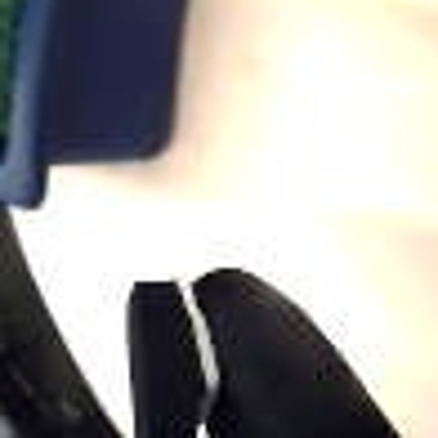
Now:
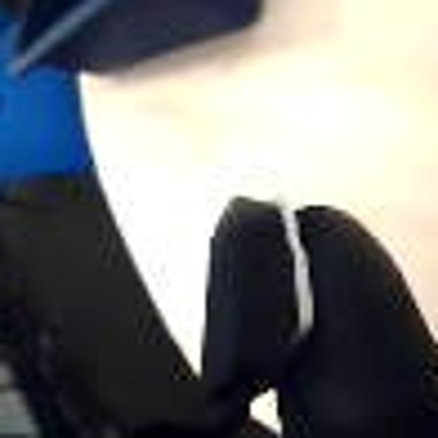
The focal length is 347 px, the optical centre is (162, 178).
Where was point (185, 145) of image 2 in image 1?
[96, 251]
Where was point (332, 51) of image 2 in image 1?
[241, 212]
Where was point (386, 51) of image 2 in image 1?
[297, 233]
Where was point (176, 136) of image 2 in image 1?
[87, 238]
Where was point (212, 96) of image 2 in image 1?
[120, 212]
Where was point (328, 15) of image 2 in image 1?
[242, 168]
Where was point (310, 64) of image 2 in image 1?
[217, 219]
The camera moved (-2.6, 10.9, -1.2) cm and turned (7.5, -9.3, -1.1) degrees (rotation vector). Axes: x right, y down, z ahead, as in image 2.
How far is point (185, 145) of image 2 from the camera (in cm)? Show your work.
In image 1: (96, 251)
Lens distortion: small
Without the rotation = (96, 251) rotated by (-7.5, 9.3, 1.1) degrees = (150, 298)
Shift in y = 298 - 145 = 153 px
Pixels from centre = 298 - 178 = 120 px
Depth = (focal length * move down - pixels from centre * move ahead) / shift = (347 * 10.9 - 120 * (-1.2)) / 153 = (3782.3 - (-144)) / 153 = 3926.3 / 153 = 25.7 cm
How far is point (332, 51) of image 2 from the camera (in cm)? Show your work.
In image 1: (241, 212)
Lens distortion: too large to triangulate
Depth by eye: about 17.0 cm
